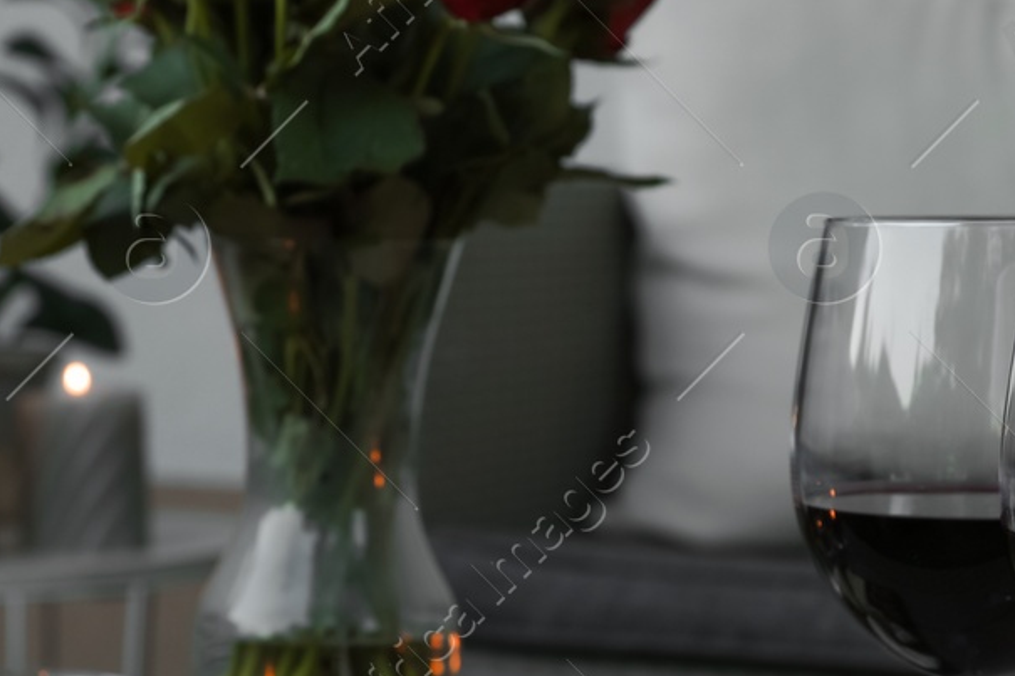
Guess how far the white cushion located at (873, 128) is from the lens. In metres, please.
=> The camera is separated from the white cushion located at (873, 128) by 2.373 m.
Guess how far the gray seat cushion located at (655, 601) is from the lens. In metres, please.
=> The camera is separated from the gray seat cushion located at (655, 601) by 2.181 m.
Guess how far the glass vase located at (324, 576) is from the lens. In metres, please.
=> The camera is separated from the glass vase located at (324, 576) by 1.357 m.
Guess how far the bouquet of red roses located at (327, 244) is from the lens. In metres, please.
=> The camera is separated from the bouquet of red roses located at (327, 244) by 1.326 m.
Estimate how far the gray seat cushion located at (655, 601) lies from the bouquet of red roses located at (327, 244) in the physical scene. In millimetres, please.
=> The distance of the bouquet of red roses located at (327, 244) from the gray seat cushion located at (655, 601) is about 875 mm.
